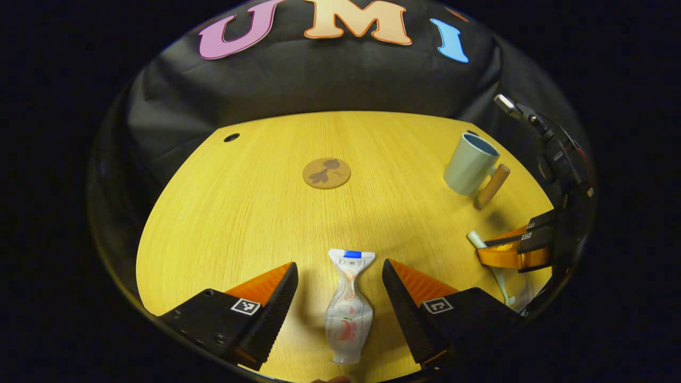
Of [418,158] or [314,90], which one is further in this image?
[314,90]

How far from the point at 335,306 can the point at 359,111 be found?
569mm

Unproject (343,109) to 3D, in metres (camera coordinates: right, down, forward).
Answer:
(0.016, -0.317, 0.491)

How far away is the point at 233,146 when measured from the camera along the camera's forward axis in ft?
1.198

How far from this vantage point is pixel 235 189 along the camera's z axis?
0.869ft

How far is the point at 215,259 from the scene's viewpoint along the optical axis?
175 millimetres

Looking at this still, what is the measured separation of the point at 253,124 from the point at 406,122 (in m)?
0.476

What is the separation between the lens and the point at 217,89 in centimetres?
31.3

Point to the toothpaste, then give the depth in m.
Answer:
(348, 305), 0.123 m

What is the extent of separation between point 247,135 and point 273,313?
475mm

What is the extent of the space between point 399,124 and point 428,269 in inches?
17.16

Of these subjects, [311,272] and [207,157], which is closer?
[311,272]

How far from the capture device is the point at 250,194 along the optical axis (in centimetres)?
25.8

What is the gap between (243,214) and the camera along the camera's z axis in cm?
23.0

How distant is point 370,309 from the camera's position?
0.122 m

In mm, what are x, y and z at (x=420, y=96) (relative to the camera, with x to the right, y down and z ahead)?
(286, -393, 451)

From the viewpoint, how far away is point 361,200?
0.241m

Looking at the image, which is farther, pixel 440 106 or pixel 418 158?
pixel 440 106
